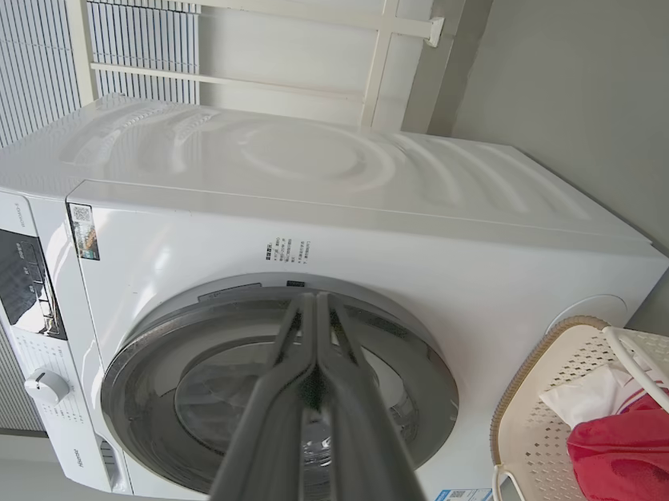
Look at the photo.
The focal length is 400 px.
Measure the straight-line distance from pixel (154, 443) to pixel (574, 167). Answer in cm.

77.2 cm.

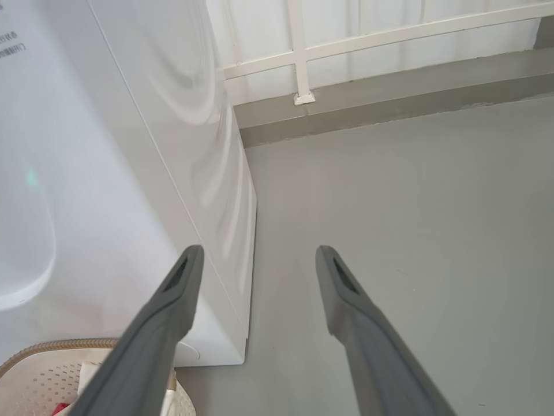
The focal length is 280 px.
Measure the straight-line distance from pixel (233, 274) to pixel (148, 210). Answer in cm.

22.8 cm.

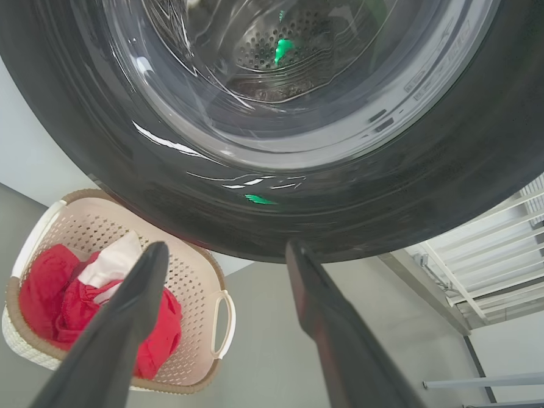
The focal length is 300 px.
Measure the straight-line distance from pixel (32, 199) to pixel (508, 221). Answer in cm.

208.5 cm.

